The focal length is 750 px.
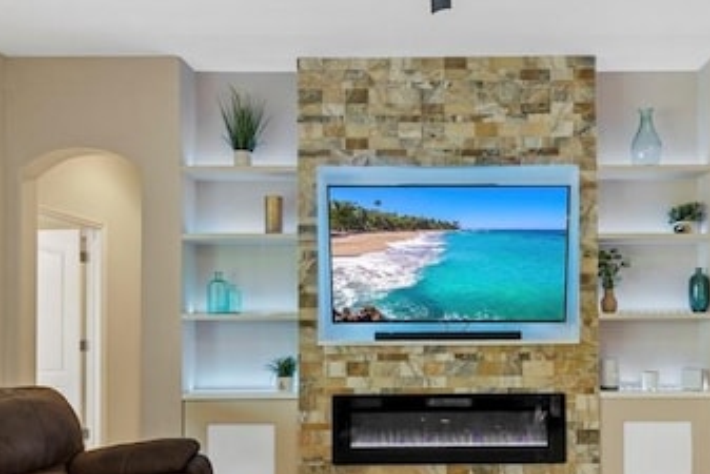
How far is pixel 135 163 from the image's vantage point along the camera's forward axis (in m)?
5.26

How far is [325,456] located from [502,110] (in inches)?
101

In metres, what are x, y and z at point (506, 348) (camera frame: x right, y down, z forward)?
(1.00, 0.73, 4.83)

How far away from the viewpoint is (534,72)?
501 centimetres

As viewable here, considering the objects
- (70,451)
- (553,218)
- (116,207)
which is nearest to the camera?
(70,451)

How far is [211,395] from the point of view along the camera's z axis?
504 centimetres

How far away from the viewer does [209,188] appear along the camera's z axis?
18.4 ft

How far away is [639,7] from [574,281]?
1.72 metres

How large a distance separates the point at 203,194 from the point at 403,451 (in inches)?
90.7

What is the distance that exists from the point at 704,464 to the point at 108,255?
4888 mm

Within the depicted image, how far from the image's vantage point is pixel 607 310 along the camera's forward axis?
490 centimetres

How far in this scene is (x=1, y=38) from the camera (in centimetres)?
510

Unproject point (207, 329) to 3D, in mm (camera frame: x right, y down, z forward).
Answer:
(-1016, 664, 5443)

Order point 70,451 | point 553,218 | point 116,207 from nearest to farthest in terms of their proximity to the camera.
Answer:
point 70,451 → point 553,218 → point 116,207

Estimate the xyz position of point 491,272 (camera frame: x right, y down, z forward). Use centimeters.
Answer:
(91, 24, 488)

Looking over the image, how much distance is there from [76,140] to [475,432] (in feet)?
10.7

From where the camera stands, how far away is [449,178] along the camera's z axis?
16.4ft

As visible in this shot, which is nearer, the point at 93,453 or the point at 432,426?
the point at 93,453

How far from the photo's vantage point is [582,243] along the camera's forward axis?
4.86 m

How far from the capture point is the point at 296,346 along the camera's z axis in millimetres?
5356

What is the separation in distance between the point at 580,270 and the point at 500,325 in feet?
2.11

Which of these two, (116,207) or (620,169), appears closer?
(620,169)
